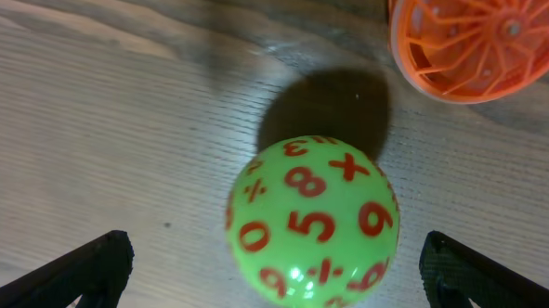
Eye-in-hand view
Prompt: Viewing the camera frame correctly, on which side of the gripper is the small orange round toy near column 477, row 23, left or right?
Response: right

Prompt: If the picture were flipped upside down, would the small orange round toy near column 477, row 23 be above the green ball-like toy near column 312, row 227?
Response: no

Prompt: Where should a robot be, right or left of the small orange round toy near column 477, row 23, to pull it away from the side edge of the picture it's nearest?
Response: left

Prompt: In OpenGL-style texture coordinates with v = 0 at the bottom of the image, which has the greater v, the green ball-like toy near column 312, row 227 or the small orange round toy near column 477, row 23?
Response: the small orange round toy

